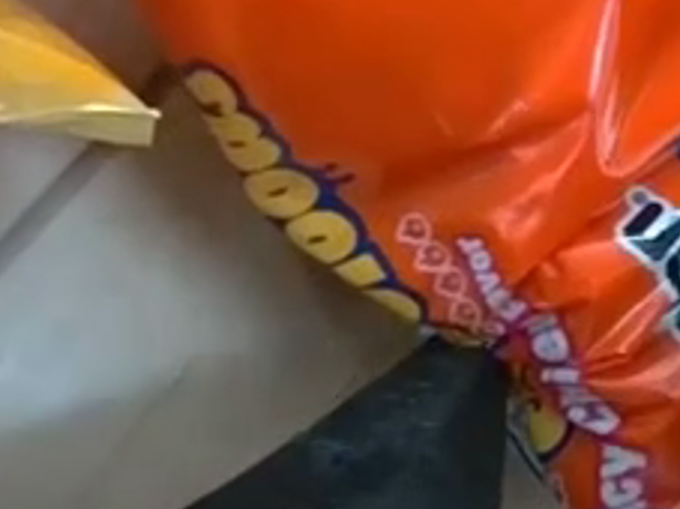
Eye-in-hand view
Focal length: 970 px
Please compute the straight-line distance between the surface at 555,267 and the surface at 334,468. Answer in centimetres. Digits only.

2.9

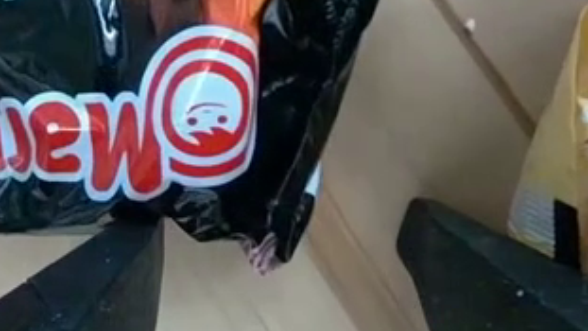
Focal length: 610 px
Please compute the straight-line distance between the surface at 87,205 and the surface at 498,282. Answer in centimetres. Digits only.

5.6

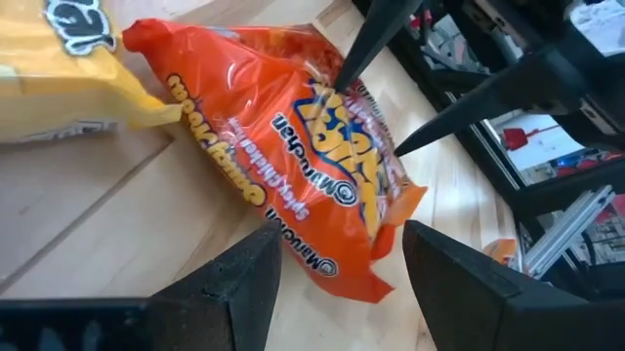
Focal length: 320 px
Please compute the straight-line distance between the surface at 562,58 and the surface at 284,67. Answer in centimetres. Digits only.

11.9

